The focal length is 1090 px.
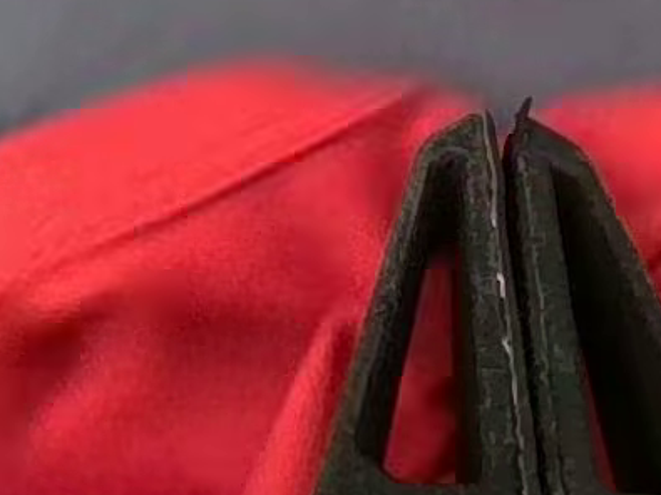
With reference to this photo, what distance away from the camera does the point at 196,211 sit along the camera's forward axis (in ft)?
0.48

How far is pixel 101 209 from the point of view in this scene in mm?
148

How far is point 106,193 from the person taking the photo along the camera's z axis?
14.7cm

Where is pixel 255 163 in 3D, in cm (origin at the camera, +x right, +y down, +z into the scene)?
(-1.0, -1.1, 14.2)

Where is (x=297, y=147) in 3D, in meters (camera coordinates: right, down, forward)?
(-0.004, -0.013, 0.140)

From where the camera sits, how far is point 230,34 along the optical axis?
0.15 metres

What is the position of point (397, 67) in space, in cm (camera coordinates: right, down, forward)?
(0.9, -2.4, 14.7)

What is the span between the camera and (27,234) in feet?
0.49

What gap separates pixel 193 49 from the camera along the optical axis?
0.15 metres

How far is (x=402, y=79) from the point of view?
0.483ft

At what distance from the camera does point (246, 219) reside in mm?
144

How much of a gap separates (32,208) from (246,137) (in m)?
0.03

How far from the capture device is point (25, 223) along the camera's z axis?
0.15m
